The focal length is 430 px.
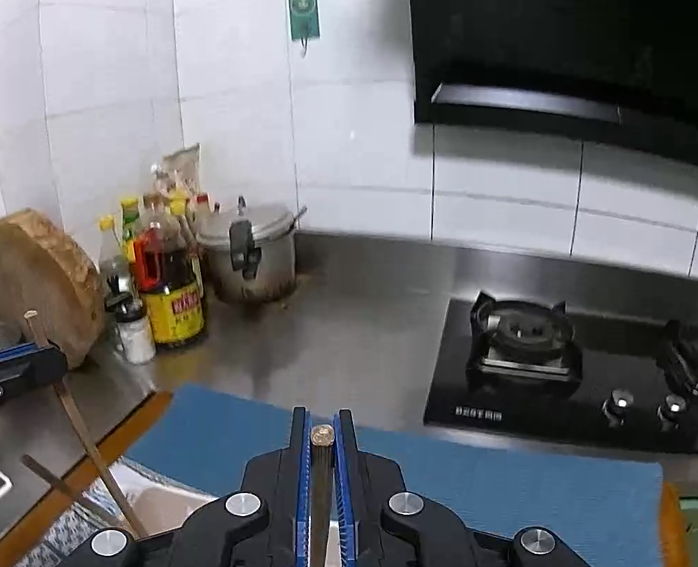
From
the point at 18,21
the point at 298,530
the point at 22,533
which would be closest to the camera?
the point at 298,530

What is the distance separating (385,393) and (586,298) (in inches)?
21.84

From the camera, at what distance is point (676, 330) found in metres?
0.684

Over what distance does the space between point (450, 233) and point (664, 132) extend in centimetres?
54.8

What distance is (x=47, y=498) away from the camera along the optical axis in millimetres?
408

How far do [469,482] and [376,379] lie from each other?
274mm

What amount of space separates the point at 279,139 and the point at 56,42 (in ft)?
1.886

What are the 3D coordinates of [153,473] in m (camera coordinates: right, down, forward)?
(-0.242, 0.235, 0.457)

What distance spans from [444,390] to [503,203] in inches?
18.12

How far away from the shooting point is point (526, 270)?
0.903 meters

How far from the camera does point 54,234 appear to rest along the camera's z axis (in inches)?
23.99

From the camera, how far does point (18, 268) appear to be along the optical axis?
2.002 ft

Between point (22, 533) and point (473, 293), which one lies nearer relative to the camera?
point (22, 533)

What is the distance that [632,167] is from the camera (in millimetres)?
761

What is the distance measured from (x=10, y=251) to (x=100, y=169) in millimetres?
284

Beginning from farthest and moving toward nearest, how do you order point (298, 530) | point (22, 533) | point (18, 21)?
point (18, 21) > point (22, 533) > point (298, 530)

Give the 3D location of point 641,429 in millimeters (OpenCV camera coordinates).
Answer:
(463, 214, 528)

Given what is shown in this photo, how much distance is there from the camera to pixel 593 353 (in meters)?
0.731

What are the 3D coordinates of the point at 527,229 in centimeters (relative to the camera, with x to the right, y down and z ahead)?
(39.8, -12.3, 89.7)

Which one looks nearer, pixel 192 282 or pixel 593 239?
pixel 192 282

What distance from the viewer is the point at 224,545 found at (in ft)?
0.213

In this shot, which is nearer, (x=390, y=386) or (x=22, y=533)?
(x=22, y=533)

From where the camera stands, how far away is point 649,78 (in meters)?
0.620
